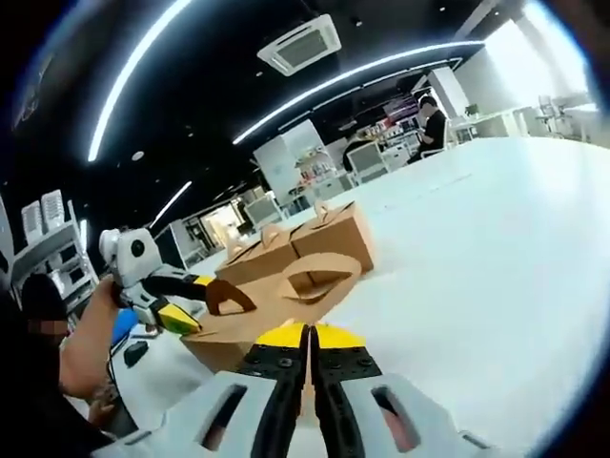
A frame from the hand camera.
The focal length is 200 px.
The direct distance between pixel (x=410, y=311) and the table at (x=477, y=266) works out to 9.0 cm.
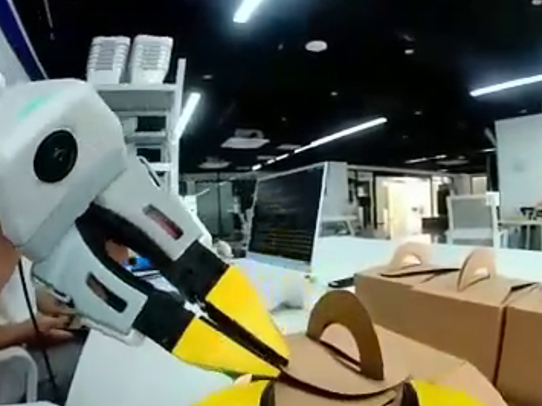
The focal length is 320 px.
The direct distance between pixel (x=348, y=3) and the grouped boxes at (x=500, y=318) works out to 283.9 cm.
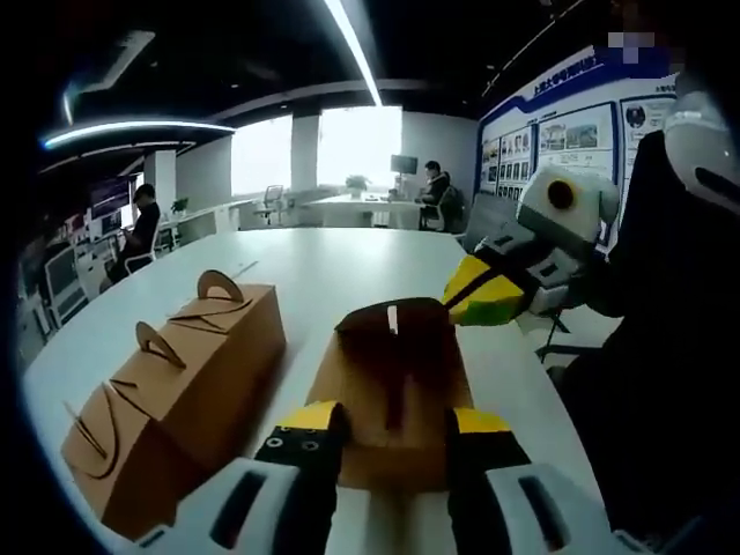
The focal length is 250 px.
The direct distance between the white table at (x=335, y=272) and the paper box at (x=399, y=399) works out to 42.4 cm.
